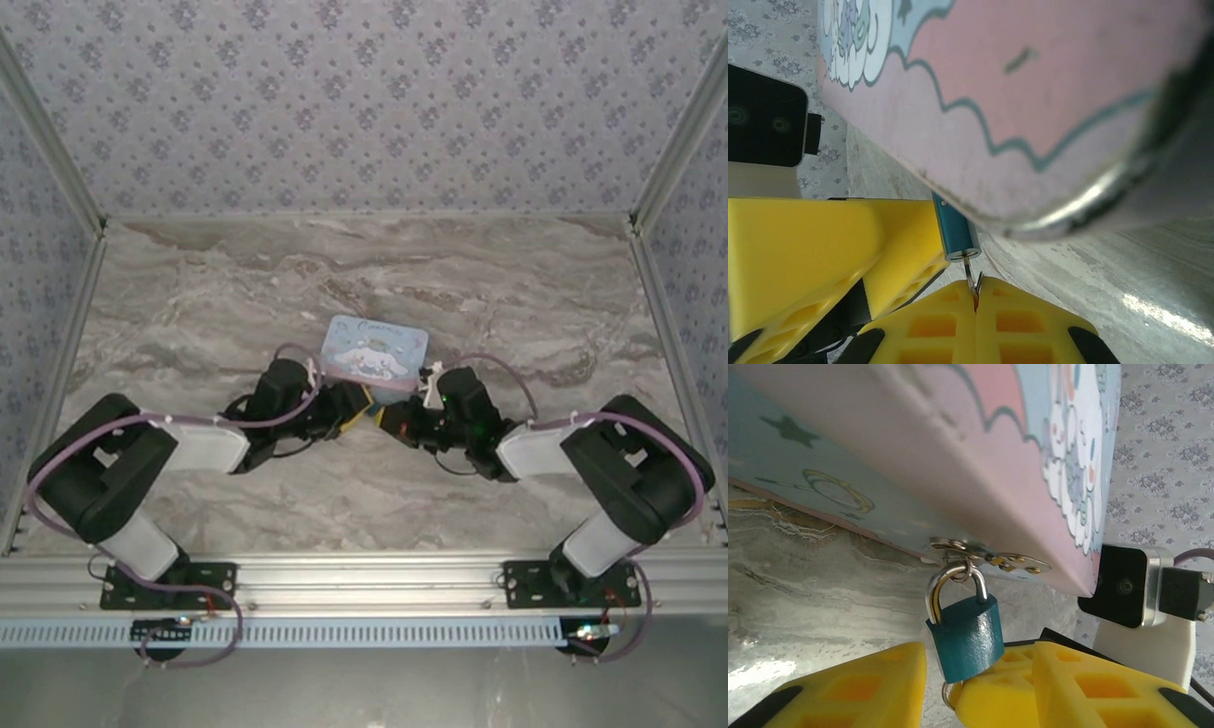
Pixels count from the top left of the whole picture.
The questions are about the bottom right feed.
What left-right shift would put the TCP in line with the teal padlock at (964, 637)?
0.005 metres left
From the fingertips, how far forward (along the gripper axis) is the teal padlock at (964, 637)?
about 0.009 metres
